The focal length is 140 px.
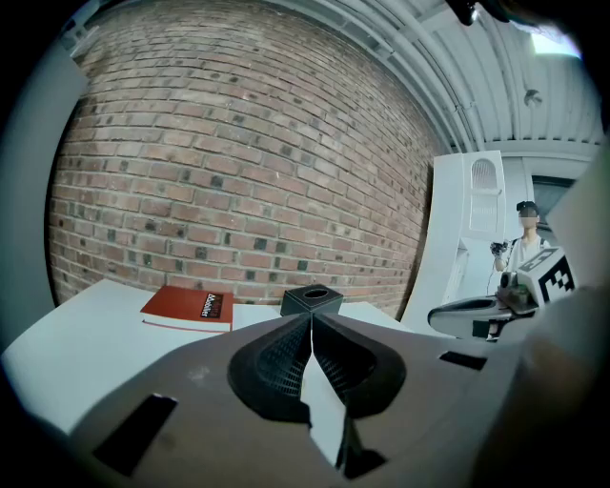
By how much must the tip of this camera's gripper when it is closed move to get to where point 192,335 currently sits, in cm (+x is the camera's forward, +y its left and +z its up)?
(14.9, 28.7, -16.9)

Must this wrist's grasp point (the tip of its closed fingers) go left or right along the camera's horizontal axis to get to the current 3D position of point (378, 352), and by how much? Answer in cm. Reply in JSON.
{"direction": "right", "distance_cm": 2.2}

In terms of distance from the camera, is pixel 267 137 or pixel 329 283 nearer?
pixel 267 137

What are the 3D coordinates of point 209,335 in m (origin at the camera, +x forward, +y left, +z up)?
(0.280, 0.243, -0.230)

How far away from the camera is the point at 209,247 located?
40.7 cm

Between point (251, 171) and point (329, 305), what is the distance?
0.513 metres

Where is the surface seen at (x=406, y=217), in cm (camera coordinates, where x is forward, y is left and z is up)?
(83.0, -65.5, 17.0)

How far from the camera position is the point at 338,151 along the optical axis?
0.545 metres

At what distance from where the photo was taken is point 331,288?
0.644 m

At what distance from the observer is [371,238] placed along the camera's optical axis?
2.312ft

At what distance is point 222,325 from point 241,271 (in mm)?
195

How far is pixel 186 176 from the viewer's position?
33.9 centimetres

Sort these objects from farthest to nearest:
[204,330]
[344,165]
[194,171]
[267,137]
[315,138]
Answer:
[344,165] > [315,138] > [267,137] > [194,171] > [204,330]

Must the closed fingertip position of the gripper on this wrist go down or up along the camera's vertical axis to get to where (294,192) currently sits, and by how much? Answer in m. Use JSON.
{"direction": "up", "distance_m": 0.239}

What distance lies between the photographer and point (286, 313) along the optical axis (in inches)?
17.44

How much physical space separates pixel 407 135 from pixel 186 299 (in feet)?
4.802

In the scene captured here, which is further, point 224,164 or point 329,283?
point 329,283

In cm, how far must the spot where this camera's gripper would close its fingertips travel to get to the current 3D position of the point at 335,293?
45.4

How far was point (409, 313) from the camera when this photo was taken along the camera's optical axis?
0.892m

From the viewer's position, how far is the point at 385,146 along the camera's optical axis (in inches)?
26.00

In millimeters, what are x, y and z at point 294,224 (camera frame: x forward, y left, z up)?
(519, 47, 70)

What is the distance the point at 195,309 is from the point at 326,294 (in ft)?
1.351

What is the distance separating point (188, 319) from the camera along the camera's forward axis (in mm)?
268

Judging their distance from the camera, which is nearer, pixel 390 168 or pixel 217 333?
pixel 217 333

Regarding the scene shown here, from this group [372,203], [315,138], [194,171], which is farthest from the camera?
[372,203]

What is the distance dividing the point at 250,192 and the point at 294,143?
9.60 inches

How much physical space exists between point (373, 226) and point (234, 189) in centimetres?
64.1
